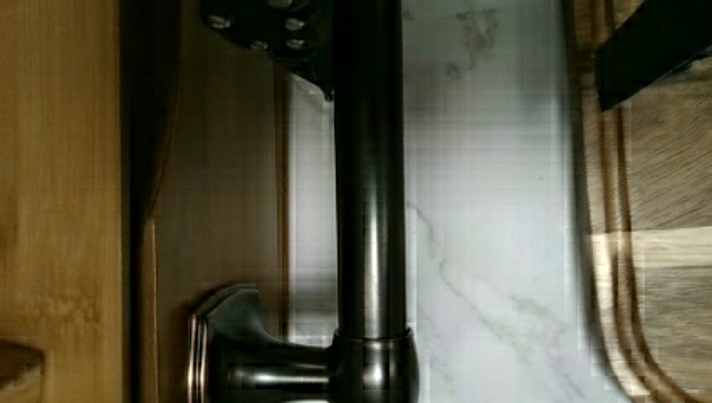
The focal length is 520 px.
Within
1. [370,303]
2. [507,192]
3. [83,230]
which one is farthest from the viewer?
[507,192]

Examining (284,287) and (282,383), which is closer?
(282,383)

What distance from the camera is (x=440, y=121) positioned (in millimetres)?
229

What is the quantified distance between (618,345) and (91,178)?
0.193 meters

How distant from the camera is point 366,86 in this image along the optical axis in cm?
14.6

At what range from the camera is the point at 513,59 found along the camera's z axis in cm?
22.3

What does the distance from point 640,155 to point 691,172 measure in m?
0.019

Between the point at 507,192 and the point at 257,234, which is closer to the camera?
the point at 257,234

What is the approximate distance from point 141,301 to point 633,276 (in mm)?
177

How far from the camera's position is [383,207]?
14.7 centimetres

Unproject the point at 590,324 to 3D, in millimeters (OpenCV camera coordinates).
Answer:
(96, 54, 220)

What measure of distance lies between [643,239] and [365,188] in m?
0.123

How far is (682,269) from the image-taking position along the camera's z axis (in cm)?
20.0

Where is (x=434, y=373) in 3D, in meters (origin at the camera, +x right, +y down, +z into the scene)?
(0.031, 0.079, 0.231)

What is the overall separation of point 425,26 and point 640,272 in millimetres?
135

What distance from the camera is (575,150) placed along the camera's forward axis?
0.710 feet

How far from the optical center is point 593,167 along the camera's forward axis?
0.669 ft

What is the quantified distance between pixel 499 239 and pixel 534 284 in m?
0.024

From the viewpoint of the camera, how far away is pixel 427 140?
230 millimetres

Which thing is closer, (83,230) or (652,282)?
(83,230)

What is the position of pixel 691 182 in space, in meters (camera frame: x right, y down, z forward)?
(0.125, -0.005, 0.199)

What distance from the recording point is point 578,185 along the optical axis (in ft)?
0.707

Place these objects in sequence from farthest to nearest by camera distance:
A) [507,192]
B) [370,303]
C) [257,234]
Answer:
[507,192]
[257,234]
[370,303]
